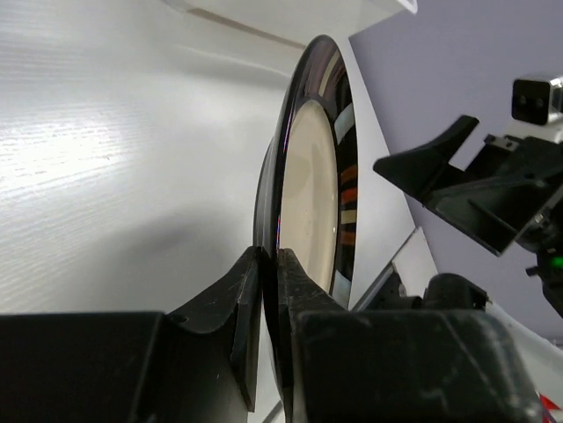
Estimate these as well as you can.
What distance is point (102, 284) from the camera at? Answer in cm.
25.1
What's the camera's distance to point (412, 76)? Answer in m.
0.673
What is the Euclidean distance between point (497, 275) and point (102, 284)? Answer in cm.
74.2
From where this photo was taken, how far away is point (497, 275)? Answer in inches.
28.0
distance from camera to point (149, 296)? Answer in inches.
10.8
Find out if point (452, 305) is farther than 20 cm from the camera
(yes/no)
Yes
